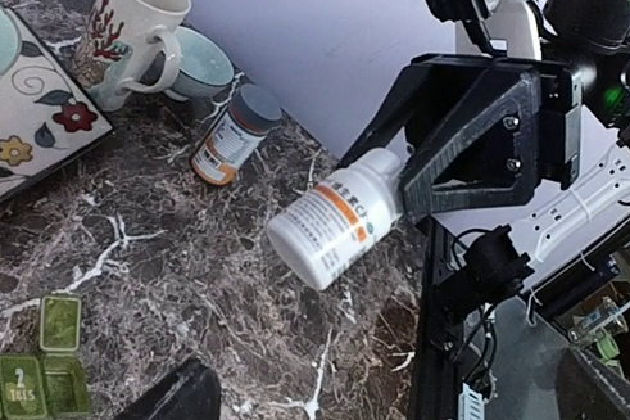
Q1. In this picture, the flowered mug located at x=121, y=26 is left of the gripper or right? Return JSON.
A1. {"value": "left"}

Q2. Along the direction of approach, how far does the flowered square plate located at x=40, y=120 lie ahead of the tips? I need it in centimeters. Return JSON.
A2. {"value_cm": 23.6}

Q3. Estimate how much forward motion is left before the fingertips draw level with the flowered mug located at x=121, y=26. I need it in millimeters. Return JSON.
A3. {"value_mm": 288}

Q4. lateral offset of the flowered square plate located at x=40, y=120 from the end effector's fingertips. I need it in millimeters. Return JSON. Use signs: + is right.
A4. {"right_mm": -311}

